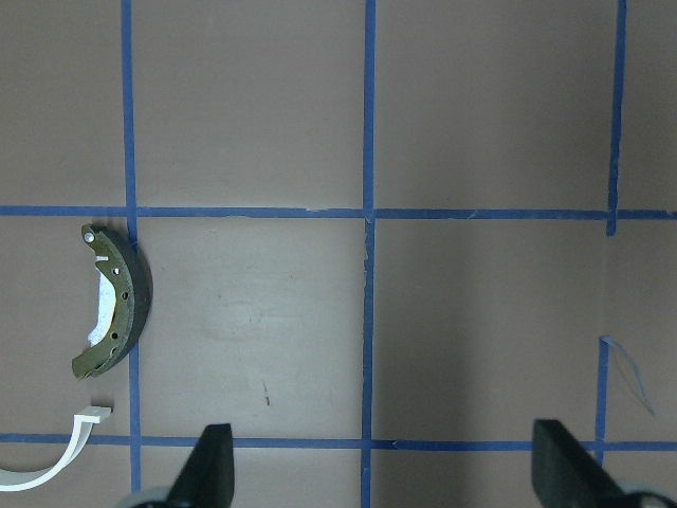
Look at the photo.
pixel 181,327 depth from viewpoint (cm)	50.2
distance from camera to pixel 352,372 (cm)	50.3
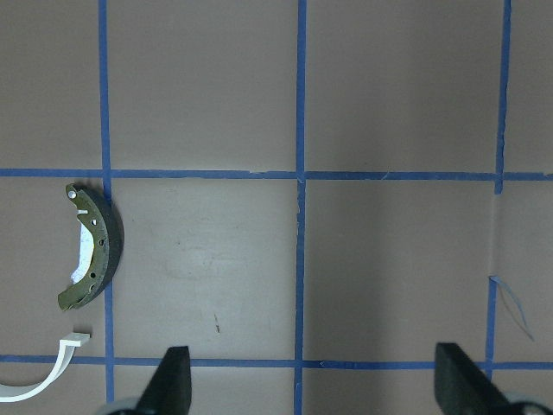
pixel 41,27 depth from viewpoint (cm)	48.2
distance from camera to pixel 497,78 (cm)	48.0
